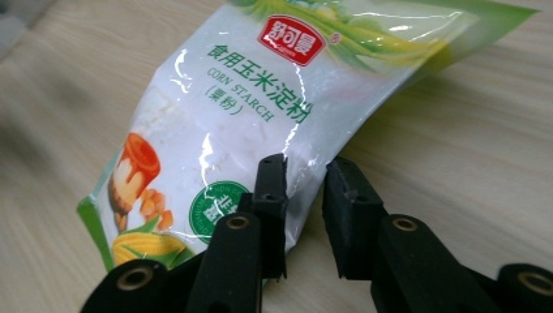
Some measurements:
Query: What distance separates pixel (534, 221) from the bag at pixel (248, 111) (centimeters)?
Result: 12.3 cm
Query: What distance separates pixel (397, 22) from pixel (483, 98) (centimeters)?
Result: 6.5 cm
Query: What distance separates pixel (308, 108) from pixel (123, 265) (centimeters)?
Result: 7.9 cm
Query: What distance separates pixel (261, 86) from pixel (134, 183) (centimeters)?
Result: 6.4 cm
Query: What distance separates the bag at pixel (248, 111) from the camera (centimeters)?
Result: 11.4 cm
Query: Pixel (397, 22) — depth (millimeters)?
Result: 108 mm
